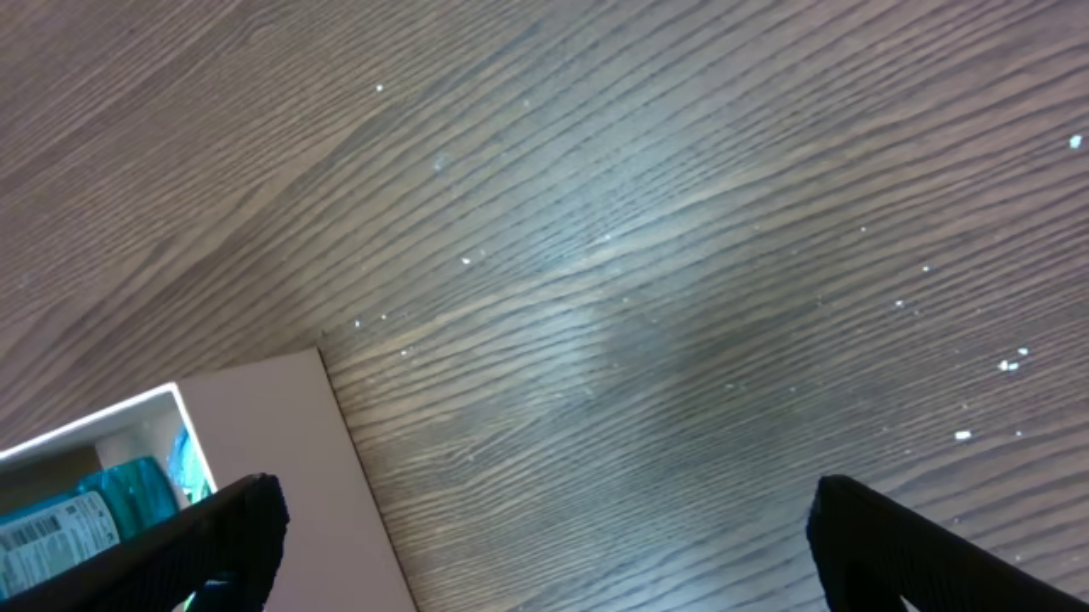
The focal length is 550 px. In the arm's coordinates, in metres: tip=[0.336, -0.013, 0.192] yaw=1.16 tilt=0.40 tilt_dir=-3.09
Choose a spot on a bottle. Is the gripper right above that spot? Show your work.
Bottle: pixel (58, 532)
Going straight down, the gripper lands at: (612, 344)
Offset right in the image ≈ -0.286 m
Offset up in the image ≈ -0.103 m
Image right, in the arm's axes = (cos(yaw), sin(yaw)) = (cos(1.16), sin(1.16)) = (0.399, 0.917)
Image up, in the arm's axes = (-sin(yaw), cos(yaw)) = (-0.917, 0.399)
Move = offset right × image right + offset up × image up = -0.286 × (0.399, 0.917) + (-0.103) × (-0.917, 0.399) = (-0.020, -0.303) m
Target = tip + move = (0.336, -0.013) + (-0.020, -0.303) = (0.316, -0.316) m
Length of the move = √((-0.020)² + (-0.303)²) = 0.304 m
Lined up (within 0.02 m)? 0.304 ≥ 0.02, so no
